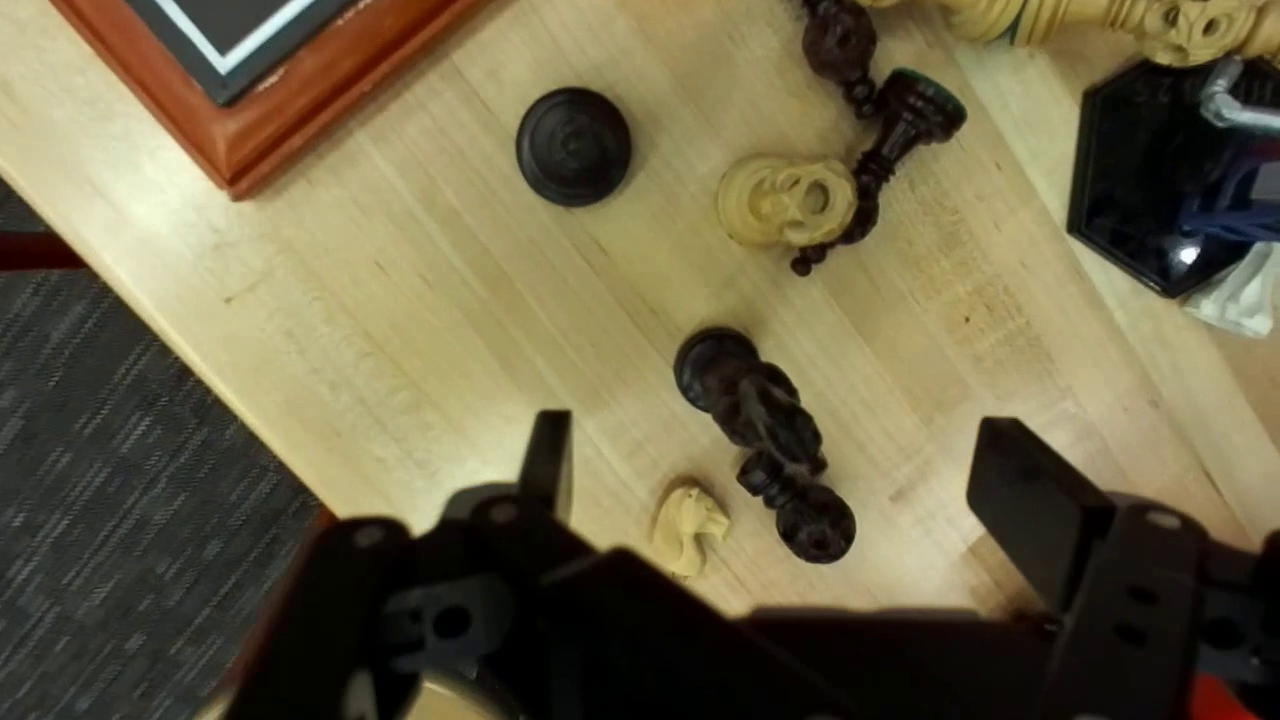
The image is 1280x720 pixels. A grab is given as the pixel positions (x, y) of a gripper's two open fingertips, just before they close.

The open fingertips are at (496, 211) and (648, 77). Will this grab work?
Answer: Yes

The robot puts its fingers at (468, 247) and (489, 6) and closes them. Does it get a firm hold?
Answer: No

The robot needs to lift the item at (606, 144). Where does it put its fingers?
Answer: [[483, 146], [662, 150]]

